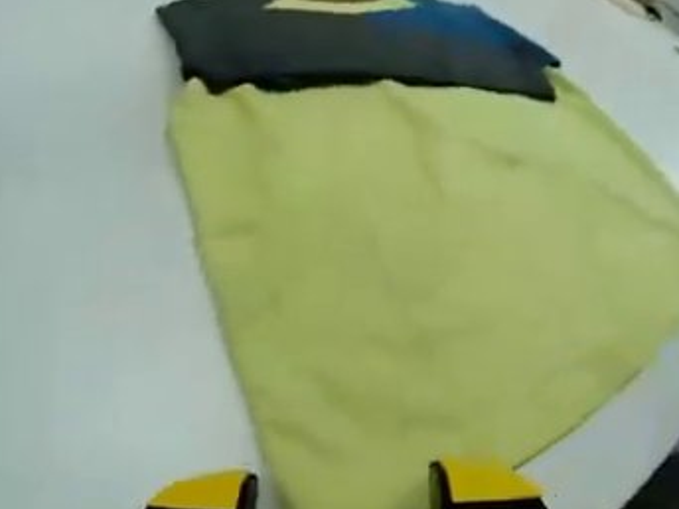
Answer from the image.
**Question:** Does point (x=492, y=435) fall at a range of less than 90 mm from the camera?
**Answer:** No.

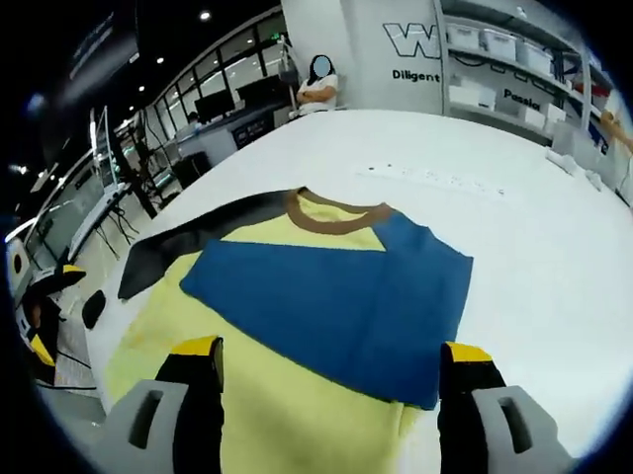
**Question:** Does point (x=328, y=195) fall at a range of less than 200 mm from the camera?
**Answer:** No.

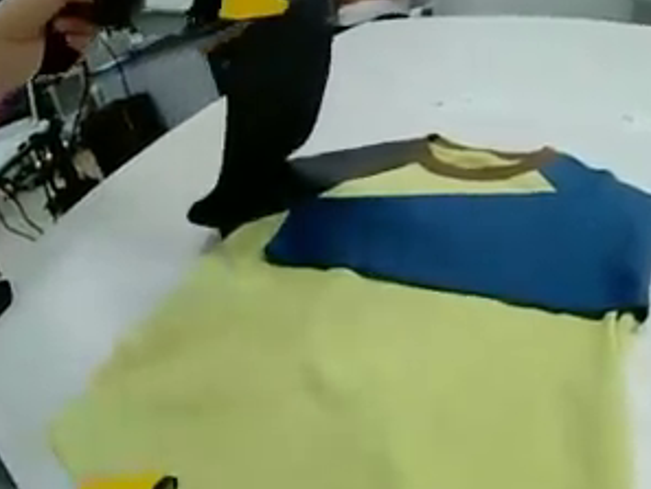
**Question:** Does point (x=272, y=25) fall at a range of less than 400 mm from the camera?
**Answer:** Yes.

